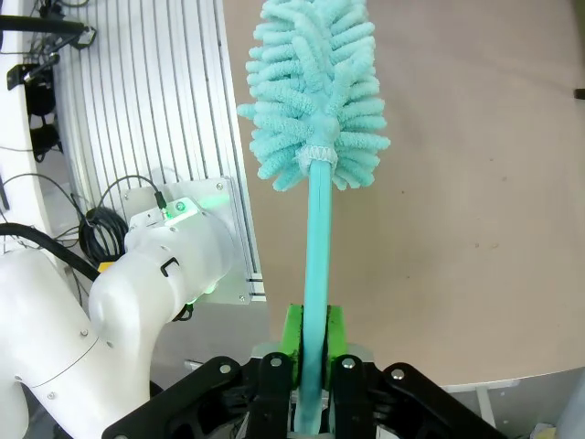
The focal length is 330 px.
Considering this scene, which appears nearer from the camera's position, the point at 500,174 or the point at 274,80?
the point at 274,80

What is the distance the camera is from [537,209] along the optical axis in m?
0.286

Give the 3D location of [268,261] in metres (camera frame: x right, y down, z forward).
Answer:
(-0.021, 0.041, 0.422)

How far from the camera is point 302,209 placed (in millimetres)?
380

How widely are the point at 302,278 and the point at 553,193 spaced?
1.035 feet

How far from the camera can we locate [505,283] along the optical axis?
1.068ft

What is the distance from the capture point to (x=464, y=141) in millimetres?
293

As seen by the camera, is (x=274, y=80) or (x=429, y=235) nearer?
(x=274, y=80)

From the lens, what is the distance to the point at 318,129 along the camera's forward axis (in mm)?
140

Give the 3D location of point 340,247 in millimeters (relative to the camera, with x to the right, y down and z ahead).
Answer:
(64, 21, 381)

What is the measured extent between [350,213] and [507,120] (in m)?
0.199

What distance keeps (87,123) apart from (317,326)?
2.207 ft

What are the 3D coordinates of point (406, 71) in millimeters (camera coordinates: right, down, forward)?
(119, -154, 289)

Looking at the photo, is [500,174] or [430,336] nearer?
[500,174]

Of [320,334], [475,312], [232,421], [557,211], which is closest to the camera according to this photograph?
[232,421]

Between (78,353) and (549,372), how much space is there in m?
0.590

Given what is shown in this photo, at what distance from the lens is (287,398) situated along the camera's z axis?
0.305 ft

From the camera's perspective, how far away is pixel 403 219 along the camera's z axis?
34.5cm

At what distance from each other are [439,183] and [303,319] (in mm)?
250

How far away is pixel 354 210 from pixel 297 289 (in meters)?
0.130

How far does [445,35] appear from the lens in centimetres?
26.1

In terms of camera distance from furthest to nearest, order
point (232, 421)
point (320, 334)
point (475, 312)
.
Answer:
point (475, 312), point (320, 334), point (232, 421)

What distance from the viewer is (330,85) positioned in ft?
0.468
